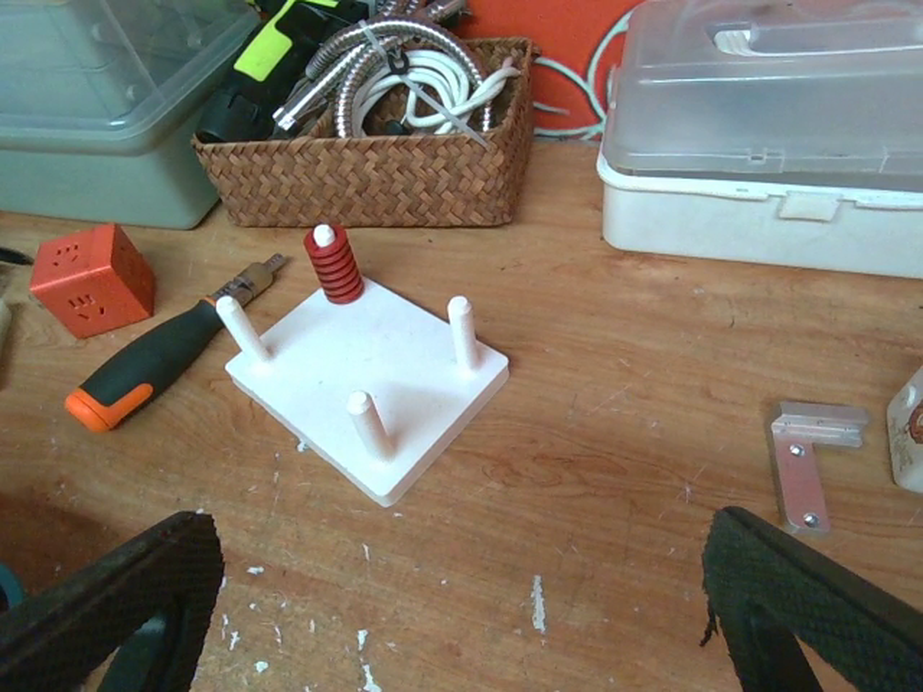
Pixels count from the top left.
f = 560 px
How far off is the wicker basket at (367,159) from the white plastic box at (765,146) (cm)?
27.2cm.
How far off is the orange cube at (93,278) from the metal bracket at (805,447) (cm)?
48.1cm.
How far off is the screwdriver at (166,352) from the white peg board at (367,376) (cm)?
14.4cm.
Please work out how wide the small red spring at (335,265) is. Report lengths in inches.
1.1in.
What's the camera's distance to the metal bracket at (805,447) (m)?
0.308m.
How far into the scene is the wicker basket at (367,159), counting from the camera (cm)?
42.5cm.
